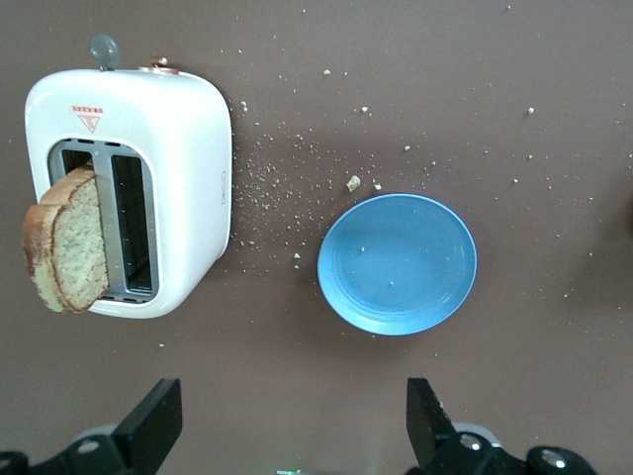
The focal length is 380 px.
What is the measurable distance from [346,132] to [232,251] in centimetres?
21.4

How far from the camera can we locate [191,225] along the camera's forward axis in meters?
0.350

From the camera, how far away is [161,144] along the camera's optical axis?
0.302 m

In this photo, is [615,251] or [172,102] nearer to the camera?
[172,102]

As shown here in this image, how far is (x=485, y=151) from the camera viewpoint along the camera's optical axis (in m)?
0.442

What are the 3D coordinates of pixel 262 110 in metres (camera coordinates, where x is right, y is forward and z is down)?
(-0.066, 0.438, -0.151)

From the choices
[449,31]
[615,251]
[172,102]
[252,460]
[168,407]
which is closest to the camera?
[168,407]

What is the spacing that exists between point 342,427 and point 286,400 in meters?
0.106

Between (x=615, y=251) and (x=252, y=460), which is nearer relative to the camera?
(x=615, y=251)

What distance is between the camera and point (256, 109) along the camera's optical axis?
438 mm

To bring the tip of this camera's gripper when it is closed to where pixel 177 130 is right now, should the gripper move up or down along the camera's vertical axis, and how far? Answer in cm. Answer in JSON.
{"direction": "up", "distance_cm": 15.3}

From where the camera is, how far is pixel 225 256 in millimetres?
513

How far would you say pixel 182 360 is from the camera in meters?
0.588

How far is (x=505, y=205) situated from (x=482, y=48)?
180mm

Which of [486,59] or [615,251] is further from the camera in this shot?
[615,251]

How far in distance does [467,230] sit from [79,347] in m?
0.592

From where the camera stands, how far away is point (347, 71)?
1.371 feet

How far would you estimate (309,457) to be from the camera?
65.6 centimetres

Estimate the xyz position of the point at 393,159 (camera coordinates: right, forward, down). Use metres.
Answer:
(0.086, 0.452, -0.097)

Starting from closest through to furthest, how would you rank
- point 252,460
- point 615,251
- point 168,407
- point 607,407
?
1. point 168,407
2. point 615,251
3. point 607,407
4. point 252,460

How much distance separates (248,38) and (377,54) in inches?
5.50

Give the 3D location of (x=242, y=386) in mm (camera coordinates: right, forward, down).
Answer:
(-121, 602, 228)

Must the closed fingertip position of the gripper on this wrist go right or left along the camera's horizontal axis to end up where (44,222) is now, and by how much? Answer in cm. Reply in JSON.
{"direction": "left", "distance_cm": 18.3}

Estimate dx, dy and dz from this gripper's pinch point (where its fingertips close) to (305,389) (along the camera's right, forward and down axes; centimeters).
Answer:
(-1.3, 43.2, 16.8)

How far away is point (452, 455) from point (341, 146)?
0.389 metres

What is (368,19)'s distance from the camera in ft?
1.305

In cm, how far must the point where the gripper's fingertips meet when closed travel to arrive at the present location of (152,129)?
23.3
